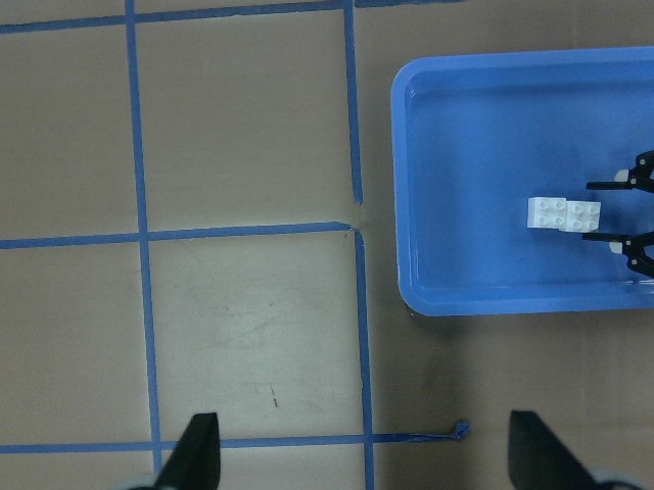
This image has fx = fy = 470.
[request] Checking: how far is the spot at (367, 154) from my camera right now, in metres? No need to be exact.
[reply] 0.52 m.
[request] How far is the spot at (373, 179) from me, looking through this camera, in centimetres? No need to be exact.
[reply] 52 cm.
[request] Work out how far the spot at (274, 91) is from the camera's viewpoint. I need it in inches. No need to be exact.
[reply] 21 in.
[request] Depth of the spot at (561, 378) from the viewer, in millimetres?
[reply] 523 mm.
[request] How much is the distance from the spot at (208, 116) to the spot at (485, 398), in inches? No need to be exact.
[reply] 17 in.
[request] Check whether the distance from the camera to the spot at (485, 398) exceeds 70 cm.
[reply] No.
